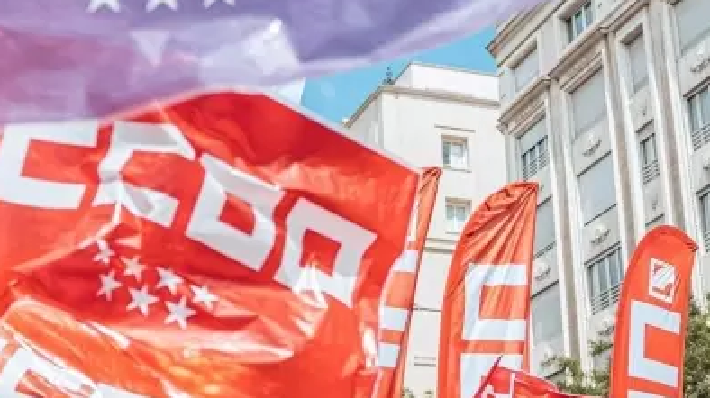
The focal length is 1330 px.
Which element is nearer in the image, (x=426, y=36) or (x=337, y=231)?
(x=426, y=36)

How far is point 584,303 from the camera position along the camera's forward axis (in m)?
38.5

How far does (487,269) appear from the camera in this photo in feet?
34.9

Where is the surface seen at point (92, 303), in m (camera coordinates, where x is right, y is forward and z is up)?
(-0.76, 3.87, -0.31)

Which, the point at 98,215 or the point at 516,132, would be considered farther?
the point at 516,132

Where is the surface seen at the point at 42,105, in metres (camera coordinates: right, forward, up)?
(-0.76, 3.25, 0.23)

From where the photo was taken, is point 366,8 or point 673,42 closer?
point 366,8

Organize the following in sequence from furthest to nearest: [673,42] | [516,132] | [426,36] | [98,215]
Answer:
1. [516,132]
2. [673,42]
3. [98,215]
4. [426,36]

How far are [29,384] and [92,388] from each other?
249 mm

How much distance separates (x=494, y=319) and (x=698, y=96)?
2594 cm

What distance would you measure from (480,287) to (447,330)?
0.43 metres

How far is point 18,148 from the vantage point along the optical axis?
4.01 metres

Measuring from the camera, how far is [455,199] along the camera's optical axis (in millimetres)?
53085

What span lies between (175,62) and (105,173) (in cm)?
84

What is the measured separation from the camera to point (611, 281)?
3773 cm

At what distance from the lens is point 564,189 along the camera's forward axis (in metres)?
40.6

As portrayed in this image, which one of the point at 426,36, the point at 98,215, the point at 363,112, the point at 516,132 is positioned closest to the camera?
the point at 426,36

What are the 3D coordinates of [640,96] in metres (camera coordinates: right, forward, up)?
(8.05, 37.34, 2.89)

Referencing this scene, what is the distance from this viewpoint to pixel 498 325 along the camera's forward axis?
1034cm

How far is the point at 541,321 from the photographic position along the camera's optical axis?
41029 millimetres

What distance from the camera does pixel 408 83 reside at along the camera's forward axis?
5463 centimetres

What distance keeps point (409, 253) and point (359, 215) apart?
5.75m

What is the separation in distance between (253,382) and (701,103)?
32308mm
